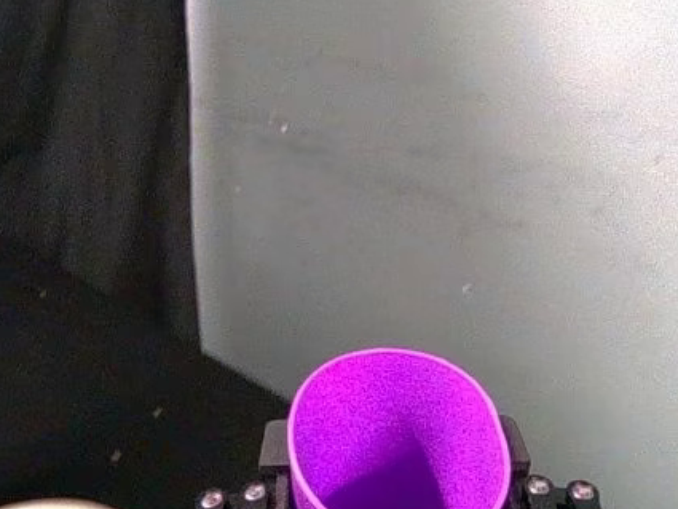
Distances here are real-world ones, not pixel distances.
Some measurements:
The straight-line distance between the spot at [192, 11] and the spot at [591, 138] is 60 cm.
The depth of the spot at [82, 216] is 98 cm.
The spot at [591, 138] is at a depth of 66 cm.
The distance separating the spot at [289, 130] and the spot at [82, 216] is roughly 36 cm.
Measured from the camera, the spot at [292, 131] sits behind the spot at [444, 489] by 74 cm.
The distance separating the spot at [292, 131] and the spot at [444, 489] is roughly 78 cm.
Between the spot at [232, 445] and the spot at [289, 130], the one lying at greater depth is the spot at [289, 130].
